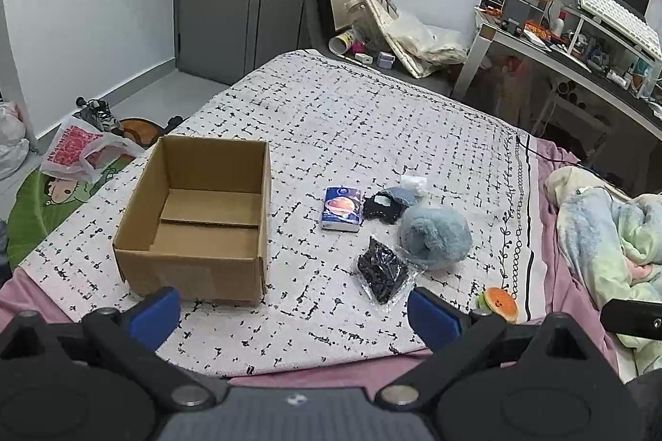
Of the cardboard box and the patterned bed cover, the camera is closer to the cardboard box.
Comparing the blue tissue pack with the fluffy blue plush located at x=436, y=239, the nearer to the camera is the fluffy blue plush.
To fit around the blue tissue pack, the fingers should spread five centimetres.
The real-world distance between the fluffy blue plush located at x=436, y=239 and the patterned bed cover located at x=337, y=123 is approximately thirty-eight centimetres.
